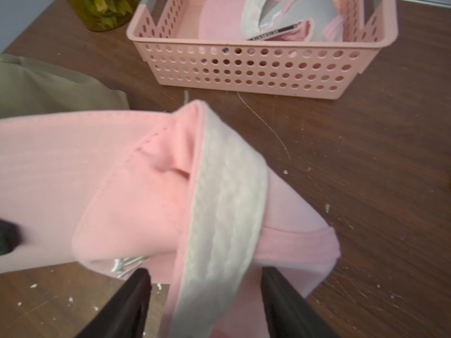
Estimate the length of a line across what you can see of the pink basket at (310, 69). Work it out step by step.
Physical size: about 27.5 cm
Edges: (137, 49), (380, 49)
Apparent size = 380 - 137 = 243 px
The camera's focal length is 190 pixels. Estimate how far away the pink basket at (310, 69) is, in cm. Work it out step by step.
Distance = focal length * physical size / apparent size = 190 * 27.5 / 243 = 21.5 cm
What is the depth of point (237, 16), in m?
0.314
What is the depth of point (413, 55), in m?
0.271
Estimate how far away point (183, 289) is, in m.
0.069
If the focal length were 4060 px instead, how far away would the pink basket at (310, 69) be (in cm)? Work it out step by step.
Distance = focal length * physical size / apparent size = 4060 * 27.5 / 243 = 459.5 cm
